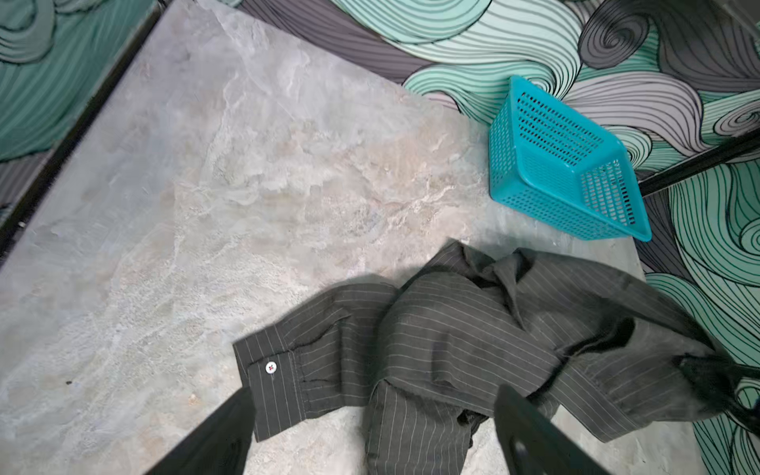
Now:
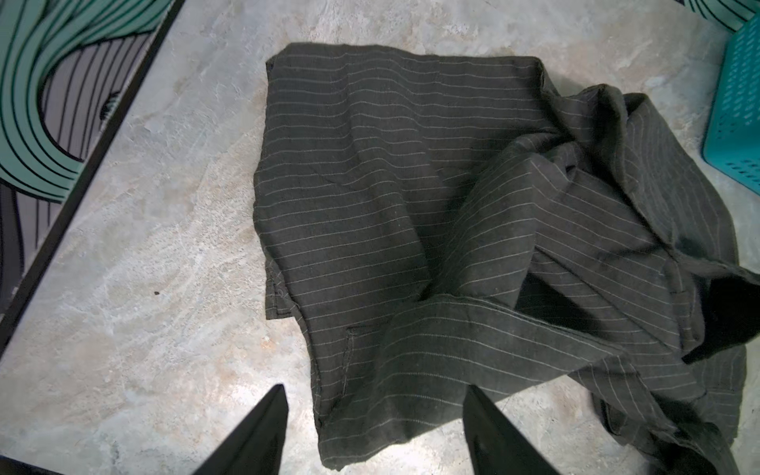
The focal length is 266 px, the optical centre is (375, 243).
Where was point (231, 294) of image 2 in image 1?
[153, 364]
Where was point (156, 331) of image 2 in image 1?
[69, 420]
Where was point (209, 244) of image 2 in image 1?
[127, 324]
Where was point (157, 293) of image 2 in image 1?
[69, 383]
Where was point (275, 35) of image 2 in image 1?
[179, 147]
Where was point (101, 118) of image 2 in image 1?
out of view
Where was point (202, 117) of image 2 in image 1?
[113, 216]
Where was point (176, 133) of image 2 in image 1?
[86, 232]
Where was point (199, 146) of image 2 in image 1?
[111, 241]
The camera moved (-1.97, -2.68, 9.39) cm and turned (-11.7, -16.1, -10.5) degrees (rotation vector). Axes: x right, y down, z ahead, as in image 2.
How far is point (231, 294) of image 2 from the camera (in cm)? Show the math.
In image 1: (153, 364)
Lens distortion: small, but non-square pixels can throw off triangulation
Depth by eye ≈ 24.5 cm
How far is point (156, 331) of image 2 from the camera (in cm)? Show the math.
In image 1: (69, 420)
Lens distortion: small, but non-square pixels can throw off triangulation
Depth by eye ≈ 23.4 cm
